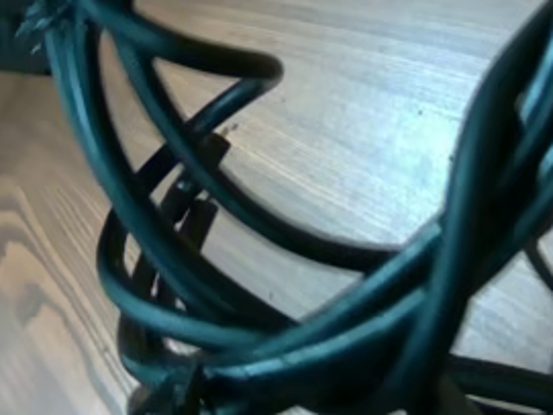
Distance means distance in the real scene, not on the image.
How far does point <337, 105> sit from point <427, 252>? The segment joining point <427, 252> and point <337, 105> has a length of 45.0 centimetres.
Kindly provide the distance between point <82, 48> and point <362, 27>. The direct distance between point <82, 48> and point <362, 27> works out to 44.7 centimetres.
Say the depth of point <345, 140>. From the viewpoint of this photo, point <345, 140> is 51.1 centimetres away.
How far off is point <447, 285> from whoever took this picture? Point <447, 285> has a depth from the camera of 8.4 centimetres.
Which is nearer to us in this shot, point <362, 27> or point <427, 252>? Out of point <362, 27> and point <427, 252>, closest to the camera is point <427, 252>.
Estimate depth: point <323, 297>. The z-distance from the camera to point <323, 297> is 47.6 centimetres.
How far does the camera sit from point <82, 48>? Point <82, 48> lies at roughly 12.1 centimetres from the camera.
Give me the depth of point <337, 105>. Point <337, 105> has a depth from the camera of 52.8 centimetres.
